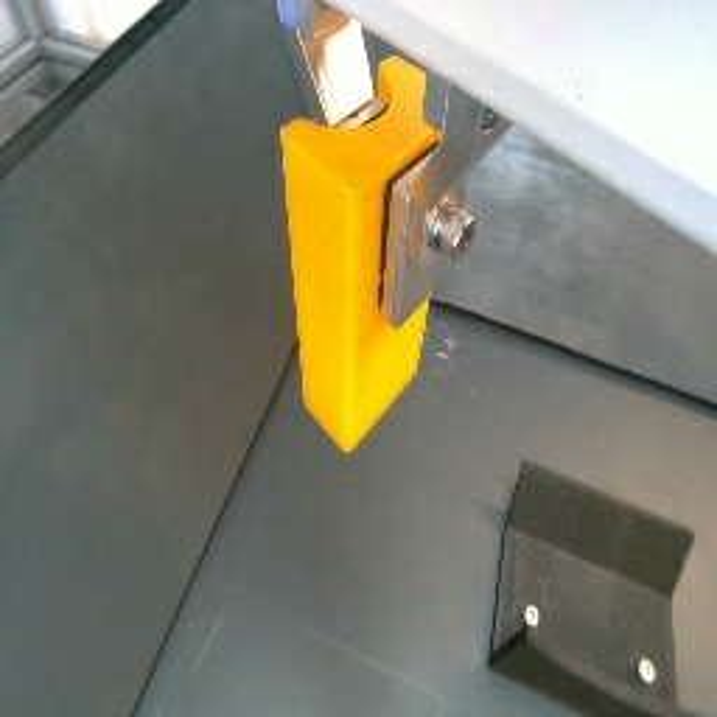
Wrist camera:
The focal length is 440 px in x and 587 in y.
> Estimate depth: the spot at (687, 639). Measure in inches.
In camera coordinates, the spot at (687, 639) has a depth of 12.1 inches.
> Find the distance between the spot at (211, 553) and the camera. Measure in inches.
In this image, the depth of the spot at (211, 553) is roughly 12.8 inches.
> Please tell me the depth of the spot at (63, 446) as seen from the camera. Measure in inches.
From the viewpoint of this photo, the spot at (63, 446) is 10.3 inches away.
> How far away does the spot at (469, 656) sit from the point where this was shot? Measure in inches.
Looking through the camera, the spot at (469, 656) is about 11.7 inches away.
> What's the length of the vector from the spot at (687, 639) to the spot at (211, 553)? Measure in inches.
The distance separating the spot at (687, 639) and the spot at (211, 553) is roughly 13.5 inches.
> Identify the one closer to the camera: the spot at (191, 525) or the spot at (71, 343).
Of the spot at (71, 343) and the spot at (191, 525), the one nearer the lens is the spot at (71, 343).
